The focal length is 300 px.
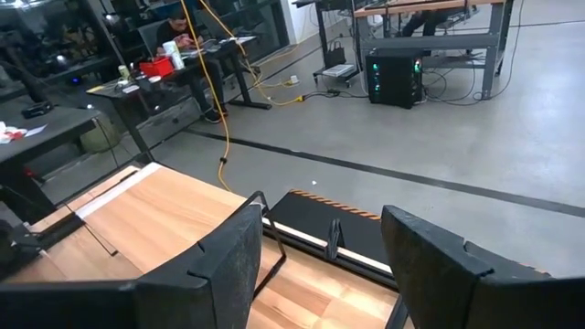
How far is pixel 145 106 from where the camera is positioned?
350.6 cm

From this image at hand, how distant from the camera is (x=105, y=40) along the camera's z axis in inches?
124.93

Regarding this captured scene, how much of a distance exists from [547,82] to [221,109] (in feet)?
10.196

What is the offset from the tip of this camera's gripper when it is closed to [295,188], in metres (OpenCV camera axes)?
(-0.039, 0.151, 1.991)

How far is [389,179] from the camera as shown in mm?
1985

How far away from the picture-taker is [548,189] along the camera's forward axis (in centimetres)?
165.3

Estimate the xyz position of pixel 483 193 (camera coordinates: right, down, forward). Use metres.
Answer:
(1.078, 0.167, 1.718)

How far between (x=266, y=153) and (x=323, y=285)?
2.085m

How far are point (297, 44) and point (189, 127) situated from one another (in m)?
2.915

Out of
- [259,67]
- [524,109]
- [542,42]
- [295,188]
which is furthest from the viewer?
[259,67]

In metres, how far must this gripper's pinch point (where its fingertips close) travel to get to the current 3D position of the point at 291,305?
0.459

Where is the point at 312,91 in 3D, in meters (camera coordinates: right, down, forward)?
(0.146, -0.859, 3.486)

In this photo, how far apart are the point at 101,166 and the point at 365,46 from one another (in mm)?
2834

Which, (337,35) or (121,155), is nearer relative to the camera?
(121,155)

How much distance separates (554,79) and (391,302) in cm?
315.4

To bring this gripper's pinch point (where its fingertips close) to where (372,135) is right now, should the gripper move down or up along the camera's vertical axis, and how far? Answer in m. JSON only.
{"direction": "up", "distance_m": 0.261}

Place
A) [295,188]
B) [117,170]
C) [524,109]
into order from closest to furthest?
[295,188]
[524,109]
[117,170]

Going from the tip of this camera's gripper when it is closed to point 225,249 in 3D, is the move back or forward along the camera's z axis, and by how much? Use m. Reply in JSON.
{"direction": "back", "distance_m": 0.040}

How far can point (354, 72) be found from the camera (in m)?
3.465

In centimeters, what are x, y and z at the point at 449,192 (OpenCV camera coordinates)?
(90.6, 16.8, 178.5)

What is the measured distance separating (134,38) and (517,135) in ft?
12.827

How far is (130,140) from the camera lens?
3239 mm

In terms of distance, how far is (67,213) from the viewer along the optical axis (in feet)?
2.847

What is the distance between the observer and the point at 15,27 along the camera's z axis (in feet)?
8.729

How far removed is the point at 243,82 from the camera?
337.3 centimetres

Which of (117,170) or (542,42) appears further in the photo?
(542,42)

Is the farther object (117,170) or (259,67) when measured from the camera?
(259,67)
